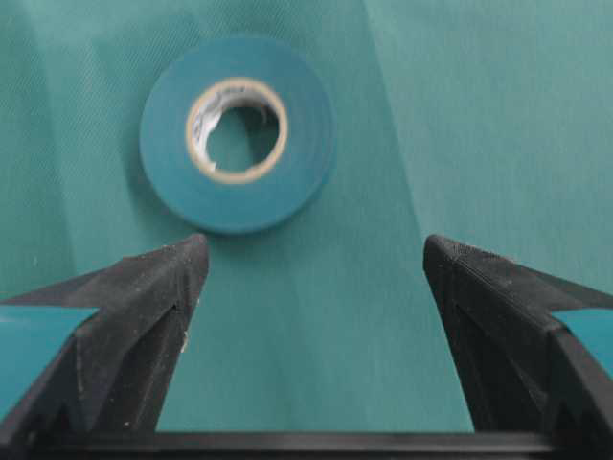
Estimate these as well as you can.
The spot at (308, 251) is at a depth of 225mm.
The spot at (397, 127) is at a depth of 228mm.
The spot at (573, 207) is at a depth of 218mm.
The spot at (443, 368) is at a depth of 214mm.
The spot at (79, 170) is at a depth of 237mm.
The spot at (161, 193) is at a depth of 215mm.
